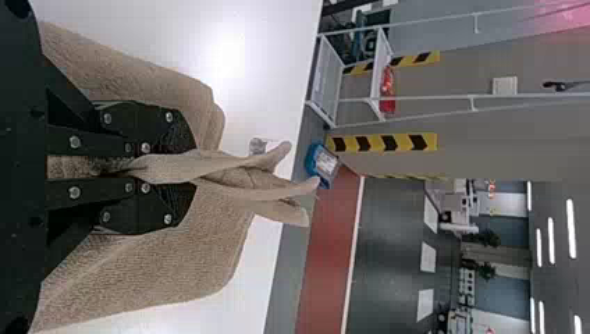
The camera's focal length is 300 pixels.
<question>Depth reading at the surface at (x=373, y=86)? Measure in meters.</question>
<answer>1.85 meters</answer>
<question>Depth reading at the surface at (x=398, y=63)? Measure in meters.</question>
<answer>2.22 meters</answer>
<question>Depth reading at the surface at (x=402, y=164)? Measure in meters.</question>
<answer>2.37 meters</answer>
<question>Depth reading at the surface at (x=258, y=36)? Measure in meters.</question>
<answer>0.42 meters</answer>
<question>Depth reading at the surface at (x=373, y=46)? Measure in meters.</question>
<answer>2.38 meters</answer>
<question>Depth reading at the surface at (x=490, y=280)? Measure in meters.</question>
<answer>11.39 meters</answer>
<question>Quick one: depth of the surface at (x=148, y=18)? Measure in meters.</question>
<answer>0.29 meters</answer>
